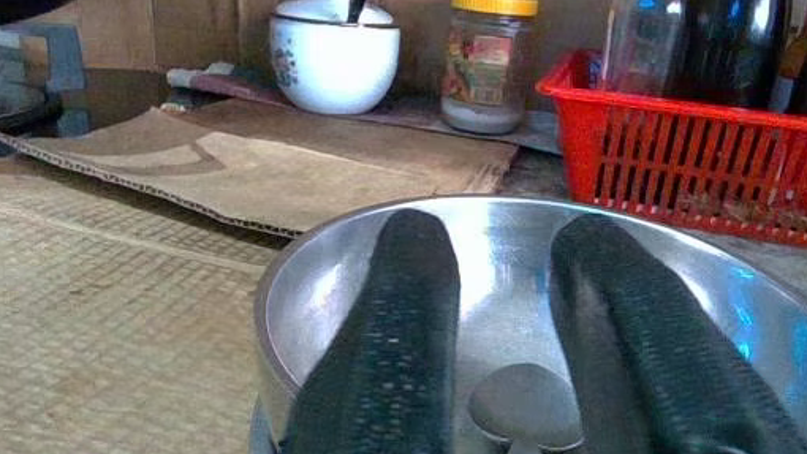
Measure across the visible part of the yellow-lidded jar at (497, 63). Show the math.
Actual size ≈ 7.4 cm
Edges: (445, 58), (531, 67)
Apparent size = √((531 − 445)² + (67 − 58)²) = 86 px
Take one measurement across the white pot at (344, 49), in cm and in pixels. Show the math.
Actual size ≈ 10.8 cm
Edges: (271, 49), (397, 49)
Apparent size = 397 − 271 = 126 px
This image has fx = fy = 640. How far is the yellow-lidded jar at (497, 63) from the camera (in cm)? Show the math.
Depth = focal length × actual size ÷ apparent size = 640 × 7.4 ÷ 86 = 55.1 cm
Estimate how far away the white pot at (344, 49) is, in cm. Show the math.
Depth = focal length × actual size ÷ apparent size = 640 × 10.8 ÷ 126 = 54.9 cm
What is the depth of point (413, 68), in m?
0.640
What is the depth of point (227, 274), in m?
0.281
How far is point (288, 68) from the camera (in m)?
0.545
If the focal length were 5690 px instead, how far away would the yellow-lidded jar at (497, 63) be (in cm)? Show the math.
Depth = focal length × actual size ÷ apparent size = 5690 × 7.4 ÷ 86 = 489.6 cm
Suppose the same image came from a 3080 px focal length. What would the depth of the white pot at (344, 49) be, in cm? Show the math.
Depth = focal length × actual size ÷ apparent size = 3080 × 10.8 ÷ 126 = 264.0 cm
